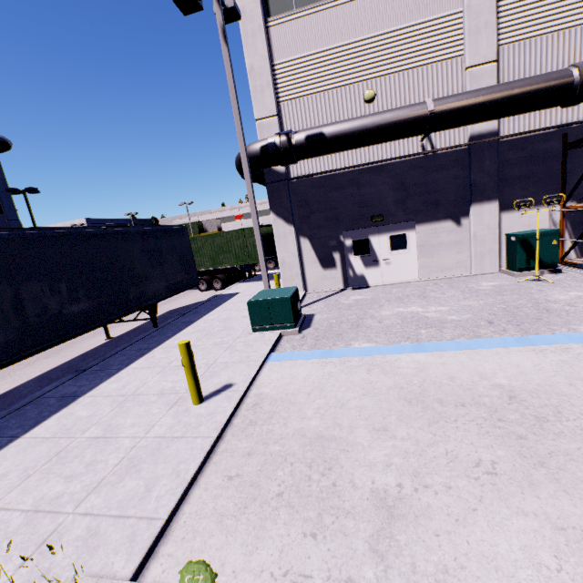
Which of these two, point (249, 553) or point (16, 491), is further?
point (16, 491)

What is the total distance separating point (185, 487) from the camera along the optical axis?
3.49 meters

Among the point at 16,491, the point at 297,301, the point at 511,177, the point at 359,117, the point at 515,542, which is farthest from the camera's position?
the point at 511,177

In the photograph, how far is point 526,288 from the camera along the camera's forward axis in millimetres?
9305

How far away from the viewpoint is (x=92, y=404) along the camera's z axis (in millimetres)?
5918

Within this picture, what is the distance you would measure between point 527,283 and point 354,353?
7.45 m

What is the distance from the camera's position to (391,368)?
18.6 feet

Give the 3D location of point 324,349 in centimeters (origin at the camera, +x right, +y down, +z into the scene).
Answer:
(81, 141, 713)

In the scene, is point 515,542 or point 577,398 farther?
point 577,398

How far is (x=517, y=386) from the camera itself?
4.53 meters

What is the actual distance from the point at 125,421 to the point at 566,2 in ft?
57.5

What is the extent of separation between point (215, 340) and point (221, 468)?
5.04 m

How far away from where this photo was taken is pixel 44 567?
2824mm

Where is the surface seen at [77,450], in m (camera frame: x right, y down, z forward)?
(-3.31, 2.46, 4.51)

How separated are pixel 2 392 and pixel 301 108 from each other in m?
13.7

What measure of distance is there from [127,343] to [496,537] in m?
10.00

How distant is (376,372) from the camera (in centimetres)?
561

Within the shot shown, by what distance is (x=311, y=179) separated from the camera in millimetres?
12438

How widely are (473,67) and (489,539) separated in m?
13.7

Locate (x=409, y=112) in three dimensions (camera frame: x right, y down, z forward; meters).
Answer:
(4.01, -6.08, 9.90)

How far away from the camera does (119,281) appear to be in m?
9.27

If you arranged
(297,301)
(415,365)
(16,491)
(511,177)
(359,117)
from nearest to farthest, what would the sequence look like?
(16,491), (415,365), (297,301), (359,117), (511,177)

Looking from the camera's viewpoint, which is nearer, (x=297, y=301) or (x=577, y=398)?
(x=577, y=398)
